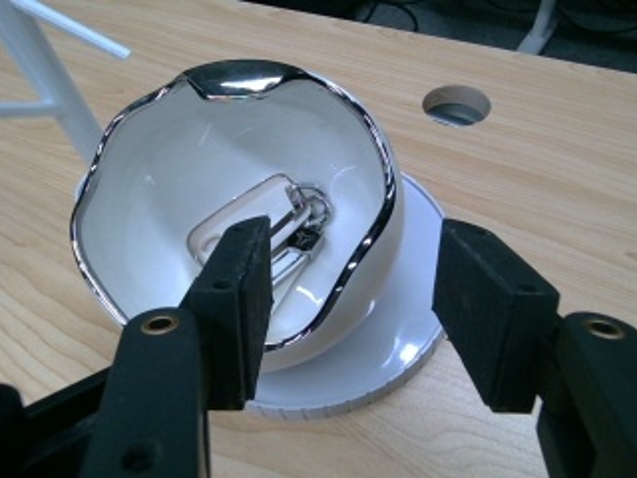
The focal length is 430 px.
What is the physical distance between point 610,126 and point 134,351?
33.4cm

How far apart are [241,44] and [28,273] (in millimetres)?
271

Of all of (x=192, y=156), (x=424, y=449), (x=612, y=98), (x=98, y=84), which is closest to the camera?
(x=424, y=449)

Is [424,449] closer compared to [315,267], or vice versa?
[424,449]

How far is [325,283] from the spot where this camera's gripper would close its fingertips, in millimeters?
110

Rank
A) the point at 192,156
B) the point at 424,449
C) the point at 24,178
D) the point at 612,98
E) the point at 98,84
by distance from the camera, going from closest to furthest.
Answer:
the point at 424,449 → the point at 192,156 → the point at 612,98 → the point at 24,178 → the point at 98,84

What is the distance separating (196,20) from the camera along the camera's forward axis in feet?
1.471

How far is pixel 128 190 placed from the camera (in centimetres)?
20.3

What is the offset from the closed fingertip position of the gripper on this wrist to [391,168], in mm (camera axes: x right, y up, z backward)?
(18, 33, -47)

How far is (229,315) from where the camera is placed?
7.3 centimetres

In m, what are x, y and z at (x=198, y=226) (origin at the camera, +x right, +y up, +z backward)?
(-0.064, 0.007, -0.231)

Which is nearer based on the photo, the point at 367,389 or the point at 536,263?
the point at 367,389

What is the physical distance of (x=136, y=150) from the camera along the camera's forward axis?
0.644ft

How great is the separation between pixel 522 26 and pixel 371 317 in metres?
1.552

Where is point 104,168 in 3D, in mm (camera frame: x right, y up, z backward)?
(-93, 31, -187)

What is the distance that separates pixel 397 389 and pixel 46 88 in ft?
0.769

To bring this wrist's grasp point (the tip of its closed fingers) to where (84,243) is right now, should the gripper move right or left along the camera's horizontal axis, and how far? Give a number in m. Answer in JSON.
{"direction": "left", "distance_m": 0.102}

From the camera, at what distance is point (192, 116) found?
0.200 m

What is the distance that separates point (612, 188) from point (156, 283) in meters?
0.267

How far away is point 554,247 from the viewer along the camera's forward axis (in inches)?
9.52

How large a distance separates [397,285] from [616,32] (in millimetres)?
1610

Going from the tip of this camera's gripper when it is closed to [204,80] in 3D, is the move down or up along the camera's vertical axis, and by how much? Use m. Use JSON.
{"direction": "up", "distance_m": 0.069}

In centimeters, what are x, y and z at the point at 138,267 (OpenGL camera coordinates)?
(-8.4, -1.4, -20.2)

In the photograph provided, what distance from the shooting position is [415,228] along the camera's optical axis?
244mm

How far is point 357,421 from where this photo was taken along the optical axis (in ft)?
0.655

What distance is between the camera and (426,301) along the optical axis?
21.6cm

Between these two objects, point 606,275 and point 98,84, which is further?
point 98,84
